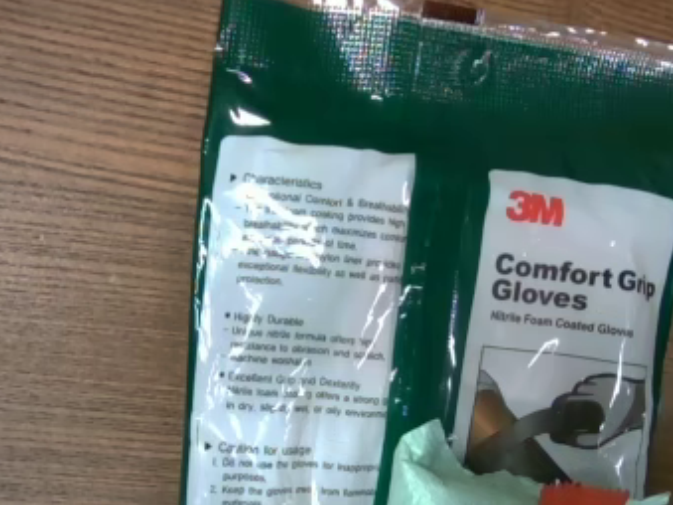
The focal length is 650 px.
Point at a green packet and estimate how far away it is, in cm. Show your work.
Location: (451, 148)
Opposite edges: (191, 342), (658, 384)
Span in pixels = sqrt((658 - 191)^2 + (384 - 342)^2) = 469 px
True span ≈ 12.9 cm
Depth = focal length * true span / span in pixels = 650 * 12.9 / 469 = 17.9 cm
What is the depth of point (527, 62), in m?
0.180
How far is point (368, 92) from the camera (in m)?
0.172
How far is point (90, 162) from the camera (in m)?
0.170
